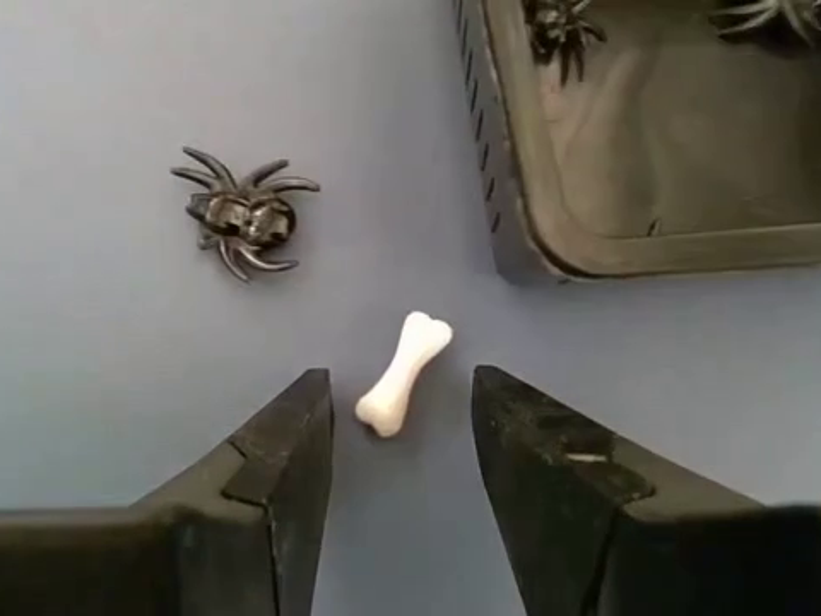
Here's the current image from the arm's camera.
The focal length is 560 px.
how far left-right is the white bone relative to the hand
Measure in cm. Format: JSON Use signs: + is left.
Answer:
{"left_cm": -0.2}
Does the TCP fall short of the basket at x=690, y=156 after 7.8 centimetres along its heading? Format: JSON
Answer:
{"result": false}
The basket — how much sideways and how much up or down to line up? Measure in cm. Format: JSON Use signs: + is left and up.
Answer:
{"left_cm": -6.9, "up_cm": 4.3}
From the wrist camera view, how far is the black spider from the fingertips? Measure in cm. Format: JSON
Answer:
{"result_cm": 5.1}
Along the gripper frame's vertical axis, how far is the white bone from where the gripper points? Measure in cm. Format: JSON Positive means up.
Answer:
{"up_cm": 0.4}
